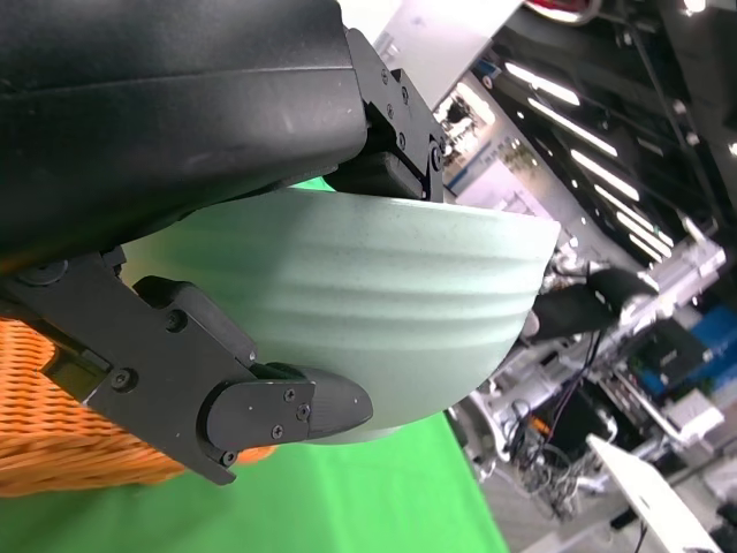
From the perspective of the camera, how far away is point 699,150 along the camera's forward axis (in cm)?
495.9

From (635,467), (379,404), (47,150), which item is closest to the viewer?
(47,150)

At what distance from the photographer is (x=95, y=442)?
0.763 feet

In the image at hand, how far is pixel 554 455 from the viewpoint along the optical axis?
8.990 ft

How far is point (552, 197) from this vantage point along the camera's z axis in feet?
21.087

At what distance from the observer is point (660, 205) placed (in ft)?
19.459

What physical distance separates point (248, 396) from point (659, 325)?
329.0 centimetres

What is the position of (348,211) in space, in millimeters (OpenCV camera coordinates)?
(-8, -20, 135)

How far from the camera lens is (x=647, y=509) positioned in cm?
119.9

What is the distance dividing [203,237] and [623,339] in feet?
9.525

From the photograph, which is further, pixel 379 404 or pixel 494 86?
pixel 494 86

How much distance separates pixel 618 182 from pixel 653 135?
0.805 m

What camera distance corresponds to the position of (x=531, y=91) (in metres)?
6.120

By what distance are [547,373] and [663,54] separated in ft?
11.993

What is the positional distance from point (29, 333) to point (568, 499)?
310.7cm

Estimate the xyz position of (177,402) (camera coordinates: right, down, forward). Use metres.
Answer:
(-0.047, 0.029, 0.105)

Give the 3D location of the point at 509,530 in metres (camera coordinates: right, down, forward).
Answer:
(0.672, 1.280, 2.259)

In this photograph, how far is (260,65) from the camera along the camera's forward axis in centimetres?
9.1

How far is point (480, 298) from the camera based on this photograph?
157mm

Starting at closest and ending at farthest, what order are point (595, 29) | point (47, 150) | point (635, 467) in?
point (47, 150), point (635, 467), point (595, 29)

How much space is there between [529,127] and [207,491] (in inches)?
270.24

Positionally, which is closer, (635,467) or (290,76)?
(290,76)

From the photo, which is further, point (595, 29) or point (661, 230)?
point (661, 230)
